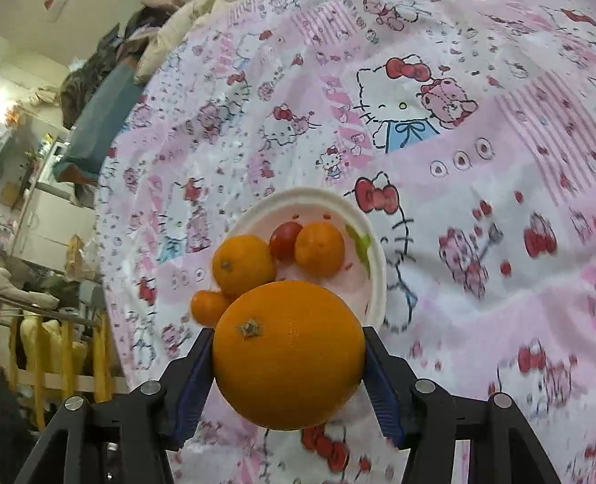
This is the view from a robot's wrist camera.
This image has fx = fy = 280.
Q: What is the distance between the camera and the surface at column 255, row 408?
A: 90 millimeters from the camera.
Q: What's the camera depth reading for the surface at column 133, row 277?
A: I'd estimate 380 millimeters.
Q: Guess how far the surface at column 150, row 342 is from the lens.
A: Looks like 329 millimeters.
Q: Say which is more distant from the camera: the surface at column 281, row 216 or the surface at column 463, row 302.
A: I think the surface at column 281, row 216.
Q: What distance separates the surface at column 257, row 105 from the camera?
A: 365 millimeters, roughly.
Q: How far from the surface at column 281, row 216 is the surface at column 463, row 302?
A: Looks like 185 millimeters.
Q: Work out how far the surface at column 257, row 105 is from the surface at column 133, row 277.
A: Straight line: 317 millimeters.
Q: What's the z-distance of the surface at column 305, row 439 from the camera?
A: It's roughly 195 millimeters from the lens.
